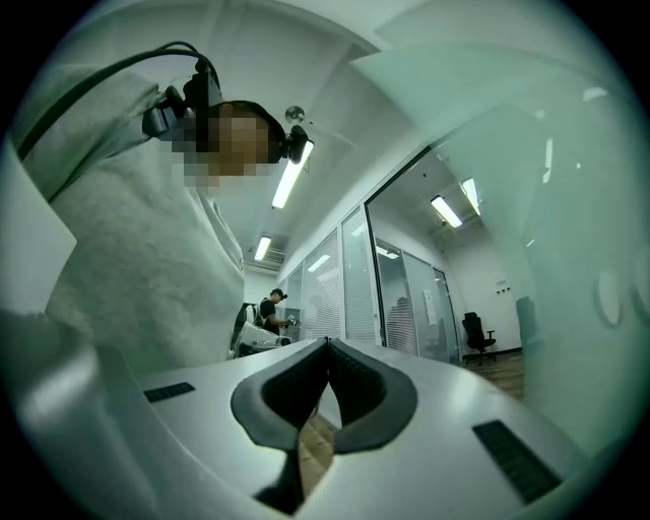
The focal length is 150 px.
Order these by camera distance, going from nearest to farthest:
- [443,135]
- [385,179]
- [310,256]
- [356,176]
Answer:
[443,135], [385,179], [356,176], [310,256]

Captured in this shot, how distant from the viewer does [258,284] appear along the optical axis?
14.633 ft

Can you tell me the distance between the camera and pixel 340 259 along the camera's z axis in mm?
1647

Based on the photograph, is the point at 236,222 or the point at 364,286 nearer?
the point at 364,286

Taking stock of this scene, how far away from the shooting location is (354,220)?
1574 mm

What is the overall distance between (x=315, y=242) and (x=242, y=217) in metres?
2.054

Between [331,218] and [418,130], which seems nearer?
[418,130]

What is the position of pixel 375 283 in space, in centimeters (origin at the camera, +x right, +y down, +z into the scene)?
(36.8, 18.2, 112.5)

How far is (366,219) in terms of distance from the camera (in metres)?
1.396

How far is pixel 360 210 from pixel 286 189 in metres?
1.000

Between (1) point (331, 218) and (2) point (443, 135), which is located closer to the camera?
(2) point (443, 135)

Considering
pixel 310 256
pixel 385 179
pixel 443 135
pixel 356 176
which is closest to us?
pixel 443 135

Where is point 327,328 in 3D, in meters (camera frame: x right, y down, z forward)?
(0.009, 0.757, 1.605)

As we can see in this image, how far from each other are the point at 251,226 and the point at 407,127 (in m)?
3.613

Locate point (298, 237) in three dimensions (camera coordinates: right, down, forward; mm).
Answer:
(-681, -542, 3578)

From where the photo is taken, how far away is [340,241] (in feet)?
5.697

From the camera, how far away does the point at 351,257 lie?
4.895ft

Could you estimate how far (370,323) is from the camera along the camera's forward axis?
42.17 inches

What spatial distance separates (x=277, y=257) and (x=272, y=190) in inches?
84.74

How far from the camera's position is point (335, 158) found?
223.6cm

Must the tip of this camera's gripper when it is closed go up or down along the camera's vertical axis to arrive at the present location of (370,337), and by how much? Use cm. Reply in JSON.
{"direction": "down", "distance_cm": 51.6}

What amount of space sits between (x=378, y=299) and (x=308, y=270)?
1.528 meters

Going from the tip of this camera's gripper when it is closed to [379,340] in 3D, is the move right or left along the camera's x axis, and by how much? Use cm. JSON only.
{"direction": "right", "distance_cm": 36.7}

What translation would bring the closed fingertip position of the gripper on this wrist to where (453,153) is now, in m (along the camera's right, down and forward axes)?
(0.781, -0.702, 0.556)

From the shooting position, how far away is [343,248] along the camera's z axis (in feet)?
5.459

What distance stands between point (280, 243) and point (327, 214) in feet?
7.988

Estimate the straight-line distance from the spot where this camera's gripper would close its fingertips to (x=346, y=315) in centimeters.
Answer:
133.6
